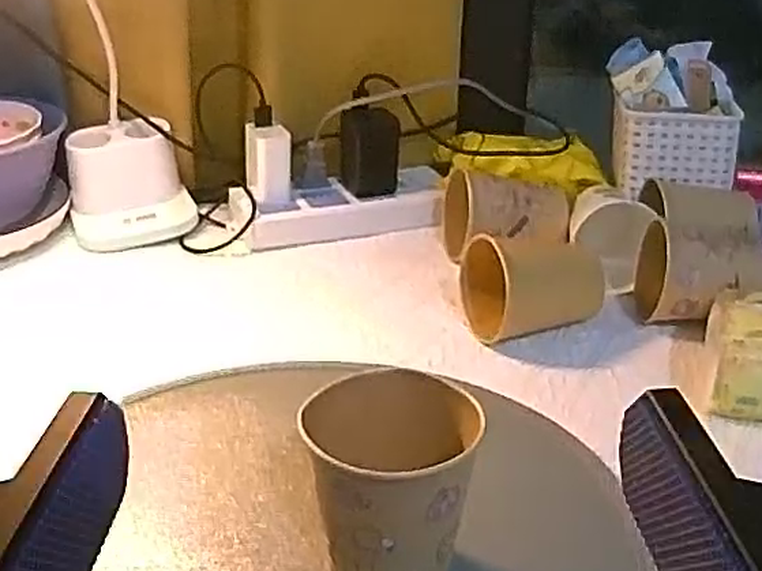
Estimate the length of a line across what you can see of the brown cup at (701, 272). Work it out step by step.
True span ≈ 5.8 cm
Edges: (701, 230), (701, 318)
Span in the image = 318 - 230 = 88 px
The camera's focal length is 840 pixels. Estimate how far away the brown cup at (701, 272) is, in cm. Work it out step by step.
Depth = focal length × true span / span in the image = 840 × 5.8 / 88 = 55.4 cm
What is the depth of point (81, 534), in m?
0.097
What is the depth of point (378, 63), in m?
0.702
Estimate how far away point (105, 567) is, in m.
0.338
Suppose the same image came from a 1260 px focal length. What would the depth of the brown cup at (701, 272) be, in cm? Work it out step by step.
Depth = focal length × true span / span in the image = 1260 × 5.8 / 88 = 83.0 cm
